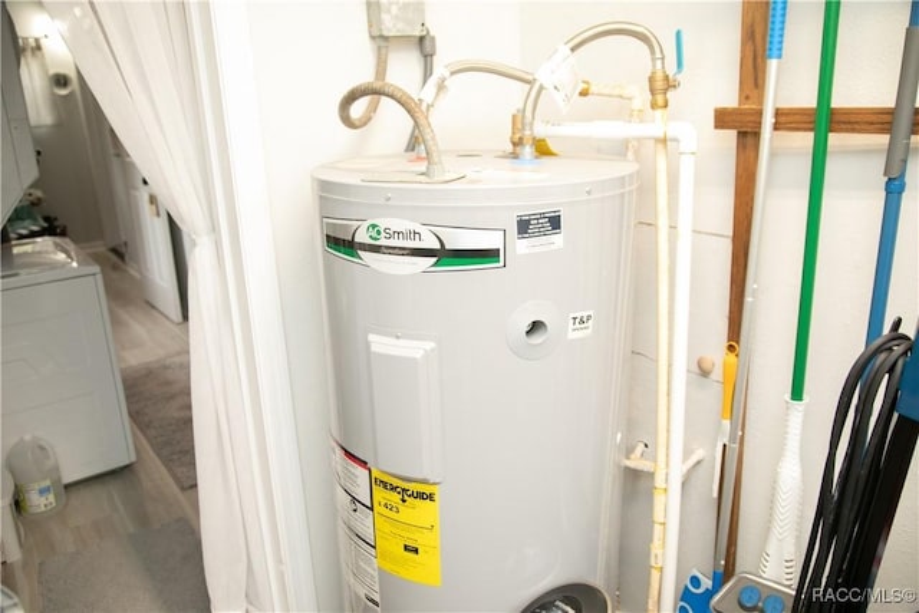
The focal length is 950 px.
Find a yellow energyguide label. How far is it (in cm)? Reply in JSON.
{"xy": [407, 529], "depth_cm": 162.9}
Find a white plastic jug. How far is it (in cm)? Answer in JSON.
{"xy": [36, 475], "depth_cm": 296.5}
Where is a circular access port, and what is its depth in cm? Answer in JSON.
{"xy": [534, 329], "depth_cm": 151.2}
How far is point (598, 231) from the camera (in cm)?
150.1
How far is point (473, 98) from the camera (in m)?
2.140
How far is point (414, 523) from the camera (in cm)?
161.6
